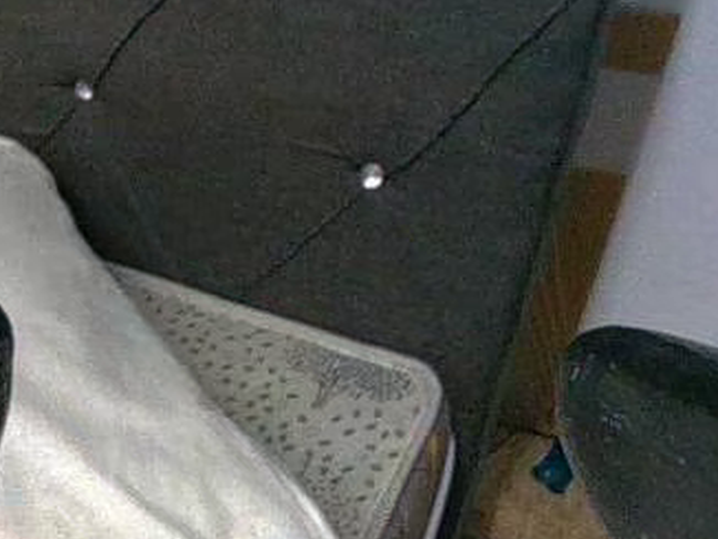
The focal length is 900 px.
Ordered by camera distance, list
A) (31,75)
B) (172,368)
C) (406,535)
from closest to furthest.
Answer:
(172,368)
(406,535)
(31,75)

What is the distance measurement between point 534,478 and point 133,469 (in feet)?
2.494

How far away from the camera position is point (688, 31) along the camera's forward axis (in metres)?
0.970

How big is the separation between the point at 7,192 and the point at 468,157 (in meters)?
0.315

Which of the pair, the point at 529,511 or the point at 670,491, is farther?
the point at 529,511

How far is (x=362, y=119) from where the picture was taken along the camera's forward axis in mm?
646

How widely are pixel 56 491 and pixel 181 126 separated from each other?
39.0 cm

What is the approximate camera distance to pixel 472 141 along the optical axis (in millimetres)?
627

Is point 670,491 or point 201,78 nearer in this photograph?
point 670,491

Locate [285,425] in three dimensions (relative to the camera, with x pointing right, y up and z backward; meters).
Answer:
(-0.053, -0.111, -0.631)

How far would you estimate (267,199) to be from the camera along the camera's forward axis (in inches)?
27.62

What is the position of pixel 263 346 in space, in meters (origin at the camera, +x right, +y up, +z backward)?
(-0.076, -0.061, -0.702)

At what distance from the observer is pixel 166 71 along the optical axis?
68.0 cm

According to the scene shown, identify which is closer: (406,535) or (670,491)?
(670,491)

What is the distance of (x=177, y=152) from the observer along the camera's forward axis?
0.710m

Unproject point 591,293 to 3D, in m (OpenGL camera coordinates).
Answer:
(0.273, -0.030, -1.113)

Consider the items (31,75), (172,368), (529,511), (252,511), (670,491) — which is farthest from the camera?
(529,511)

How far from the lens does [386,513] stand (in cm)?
58.0

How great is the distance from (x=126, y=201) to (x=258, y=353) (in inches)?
7.08

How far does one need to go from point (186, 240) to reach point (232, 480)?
37.8 cm

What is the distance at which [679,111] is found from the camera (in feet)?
3.291

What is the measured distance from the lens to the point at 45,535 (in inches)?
13.87

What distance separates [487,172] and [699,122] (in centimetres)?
46.4
